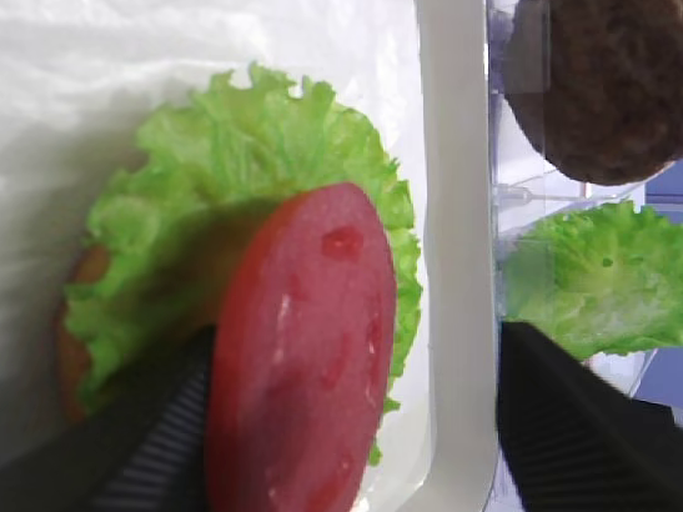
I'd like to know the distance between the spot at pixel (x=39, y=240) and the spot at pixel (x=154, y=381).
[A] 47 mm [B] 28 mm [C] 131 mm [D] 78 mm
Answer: A
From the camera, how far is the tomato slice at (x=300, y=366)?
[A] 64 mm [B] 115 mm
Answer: B
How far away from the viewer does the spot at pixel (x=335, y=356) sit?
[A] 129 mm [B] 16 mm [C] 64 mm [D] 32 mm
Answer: A
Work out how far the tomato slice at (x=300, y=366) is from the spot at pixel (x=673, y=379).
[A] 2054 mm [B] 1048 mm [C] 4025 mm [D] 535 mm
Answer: B
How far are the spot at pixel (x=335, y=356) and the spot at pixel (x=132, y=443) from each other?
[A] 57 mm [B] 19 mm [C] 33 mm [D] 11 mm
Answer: A
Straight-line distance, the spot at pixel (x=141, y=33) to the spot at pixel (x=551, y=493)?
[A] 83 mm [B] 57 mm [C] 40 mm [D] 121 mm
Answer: D
